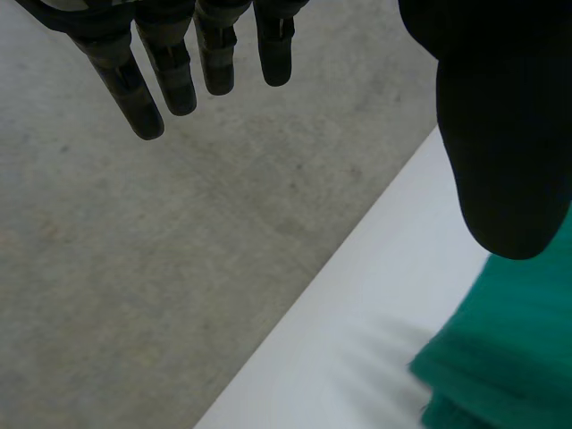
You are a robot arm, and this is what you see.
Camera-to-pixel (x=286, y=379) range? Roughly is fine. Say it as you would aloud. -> four hundred seventy-three millimetres
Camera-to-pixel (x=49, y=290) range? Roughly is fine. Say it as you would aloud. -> five hundred seventy-seven millimetres
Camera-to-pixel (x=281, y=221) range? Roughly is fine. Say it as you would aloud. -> six hundred eighty-six millimetres
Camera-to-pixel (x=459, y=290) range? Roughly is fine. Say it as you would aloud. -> three hundred twenty-four millimetres
